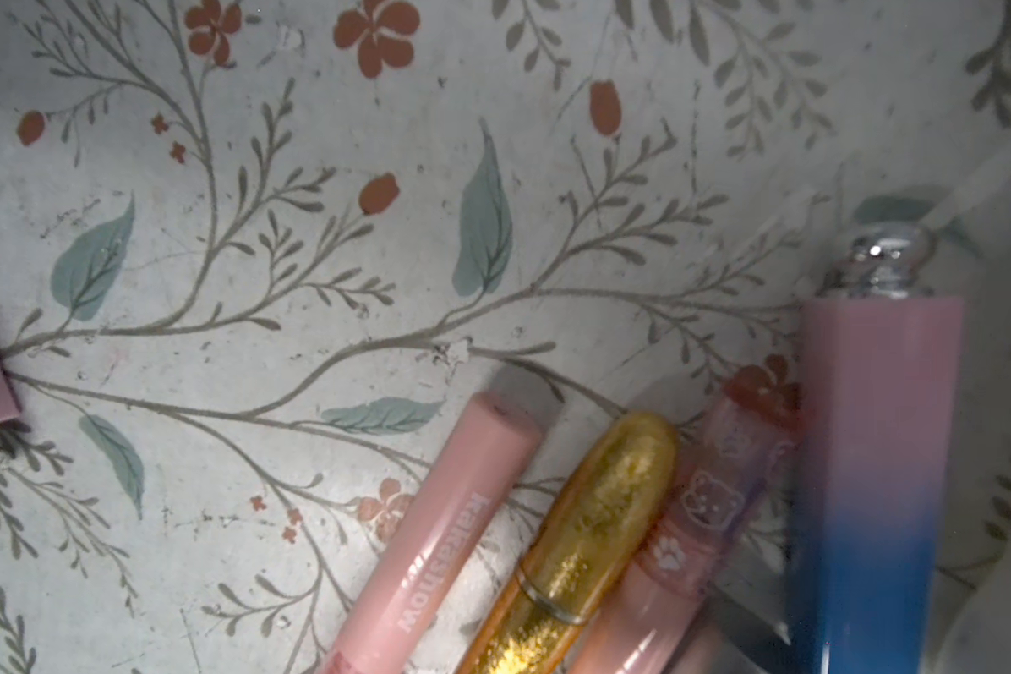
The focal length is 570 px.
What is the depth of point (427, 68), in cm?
11.7
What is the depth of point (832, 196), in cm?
11.2
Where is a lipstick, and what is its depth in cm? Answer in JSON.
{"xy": [566, 571], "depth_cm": 11.8}
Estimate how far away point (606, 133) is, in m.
0.12
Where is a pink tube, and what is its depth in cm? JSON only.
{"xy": [434, 552], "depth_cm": 12.4}
